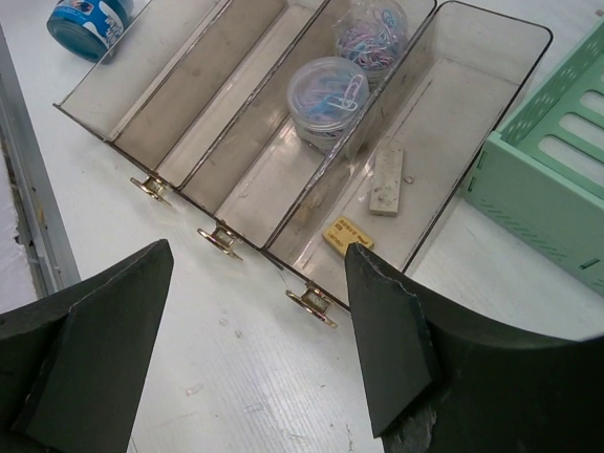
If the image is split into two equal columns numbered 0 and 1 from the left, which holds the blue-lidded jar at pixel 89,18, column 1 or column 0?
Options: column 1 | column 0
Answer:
column 0
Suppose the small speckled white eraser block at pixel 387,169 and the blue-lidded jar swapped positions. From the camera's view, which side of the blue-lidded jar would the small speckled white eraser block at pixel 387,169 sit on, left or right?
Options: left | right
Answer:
left
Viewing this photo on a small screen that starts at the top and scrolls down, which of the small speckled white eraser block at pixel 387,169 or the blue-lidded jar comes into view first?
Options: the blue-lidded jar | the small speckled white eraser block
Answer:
the blue-lidded jar
